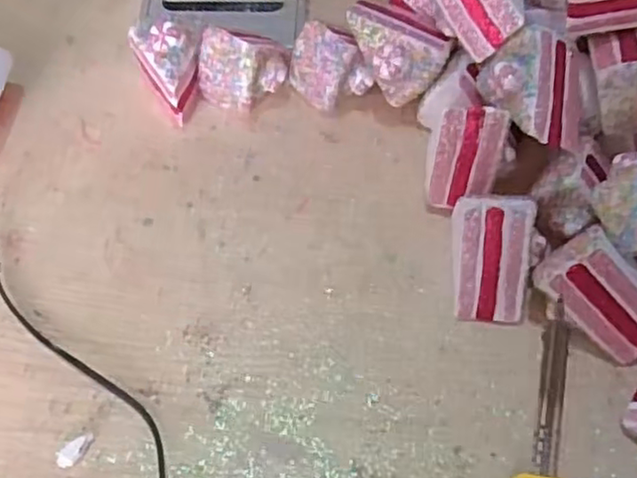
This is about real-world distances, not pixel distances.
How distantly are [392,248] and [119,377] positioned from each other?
0.22 metres

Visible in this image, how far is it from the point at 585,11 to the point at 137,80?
0.37 metres

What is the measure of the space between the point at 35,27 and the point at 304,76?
0.27 m

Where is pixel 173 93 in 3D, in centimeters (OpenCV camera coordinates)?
(-11.8, -11.8, 55.5)

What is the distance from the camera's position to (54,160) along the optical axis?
569 millimetres

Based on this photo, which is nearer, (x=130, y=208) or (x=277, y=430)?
(x=277, y=430)

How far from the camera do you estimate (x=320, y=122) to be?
58.8 cm

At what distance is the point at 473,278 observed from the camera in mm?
490

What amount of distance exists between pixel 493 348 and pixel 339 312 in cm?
11.3

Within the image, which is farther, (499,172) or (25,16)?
(25,16)

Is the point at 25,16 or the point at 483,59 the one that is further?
the point at 25,16

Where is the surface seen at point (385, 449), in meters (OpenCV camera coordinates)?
(0.044, 0.139, 0.451)

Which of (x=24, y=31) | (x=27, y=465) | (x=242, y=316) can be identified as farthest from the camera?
(x=24, y=31)

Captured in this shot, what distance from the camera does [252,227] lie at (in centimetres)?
53.7

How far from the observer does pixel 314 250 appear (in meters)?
0.53

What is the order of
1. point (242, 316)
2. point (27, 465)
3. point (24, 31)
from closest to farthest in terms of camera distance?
1. point (27, 465)
2. point (242, 316)
3. point (24, 31)

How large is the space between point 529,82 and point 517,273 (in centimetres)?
13.7

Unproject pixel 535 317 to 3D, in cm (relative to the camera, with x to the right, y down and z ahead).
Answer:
(15.8, 5.7, 49.6)

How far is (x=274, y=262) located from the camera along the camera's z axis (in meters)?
0.52

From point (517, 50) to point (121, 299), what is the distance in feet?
1.13

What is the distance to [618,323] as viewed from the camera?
46.6 centimetres

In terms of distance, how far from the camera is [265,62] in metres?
0.57

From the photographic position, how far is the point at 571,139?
49.8cm
